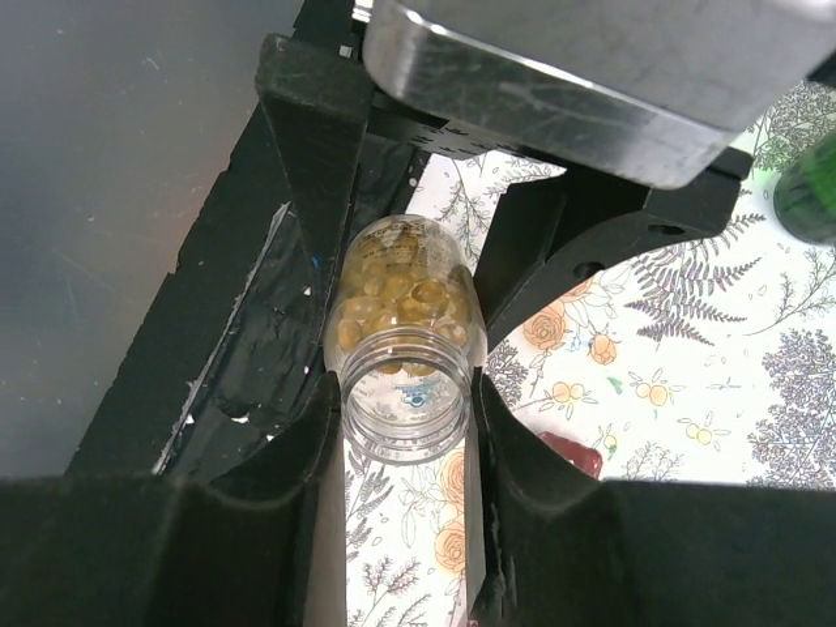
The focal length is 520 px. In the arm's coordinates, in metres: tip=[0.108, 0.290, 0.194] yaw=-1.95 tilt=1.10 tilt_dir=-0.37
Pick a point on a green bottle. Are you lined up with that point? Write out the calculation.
Green bottle: at (805, 188)
Where the gripper would land if it went straight down: (413, 385)
Gap right in the image ≈ 0.236 m
Gap up in the image ≈ 0.134 m
Image right, in the arm's axes = (cos(yaw), sin(yaw)) = (cos(-1.95), sin(-1.95)) = (-0.370, -0.929)
Image up, in the arm's axes = (-sin(yaw), cos(yaw)) = (0.929, -0.370)
Move = gap right × image right + gap up × image up = 0.236 × (-0.370, -0.929) + 0.134 × (0.929, -0.370) = (0.037, -0.269) m
Target = tip + move = (0.108, 0.290) + (0.037, -0.269) = (0.145, 0.021) m
Length of the move = √(0.037² + (-0.269)²) = 0.272 m
Lined up (within 0.02 m)? 0.272 ≥ 0.02, so no
